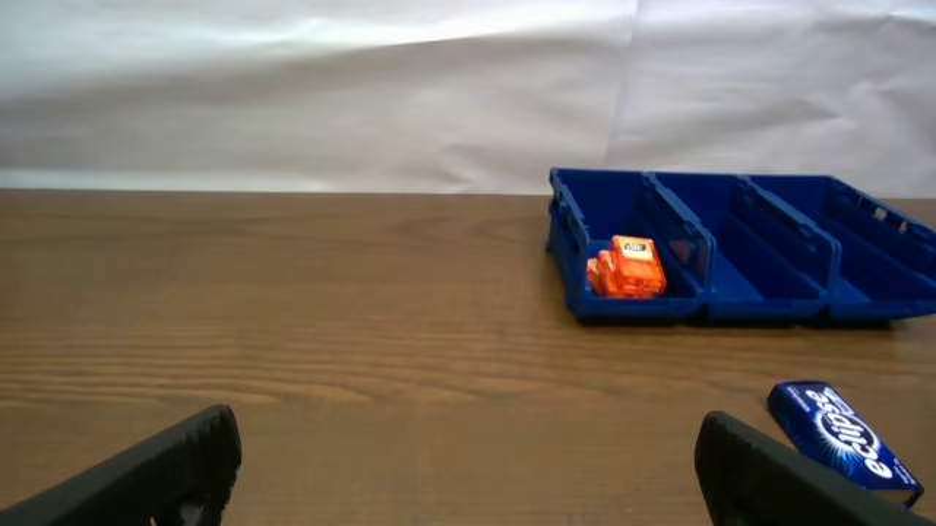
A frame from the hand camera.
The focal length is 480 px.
How far does the blue tray at (x=784, y=249) sit from the gripper fingertips in millimeters? Roughly is fine. Don't use digits.
=> four hundred thirty-one millimetres
How much more forward travel do the fingers need to be level with the blue candy pack at (x=829, y=433) in millimeters? Roughly is fine. Don't use digits.
=> one hundred forty-three millimetres
Measure the sideways offset of the blue candy pack at (x=829, y=433) from the jaws. [millimeters] Roughly is fine. Don't use digits.
=> right: two hundred eight millimetres
